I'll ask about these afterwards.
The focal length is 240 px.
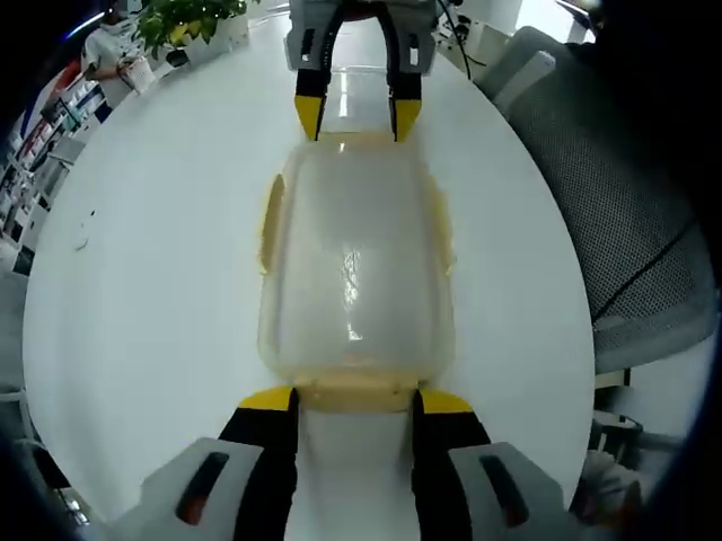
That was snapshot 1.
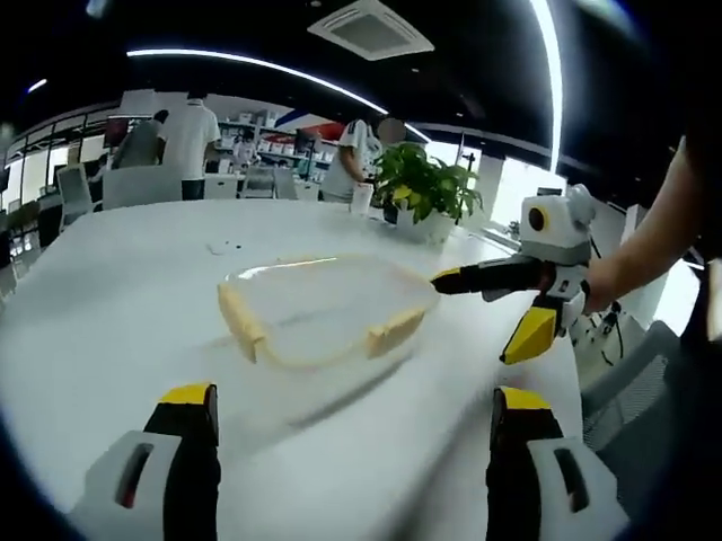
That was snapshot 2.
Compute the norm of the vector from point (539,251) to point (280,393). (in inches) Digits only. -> 10.8
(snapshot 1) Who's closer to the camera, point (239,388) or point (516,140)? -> point (239,388)
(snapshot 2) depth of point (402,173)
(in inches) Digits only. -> 27.2
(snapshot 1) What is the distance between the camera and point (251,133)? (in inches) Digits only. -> 7.6
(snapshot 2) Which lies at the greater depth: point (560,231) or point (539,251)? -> point (539,251)
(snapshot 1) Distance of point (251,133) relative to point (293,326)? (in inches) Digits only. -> 7.9
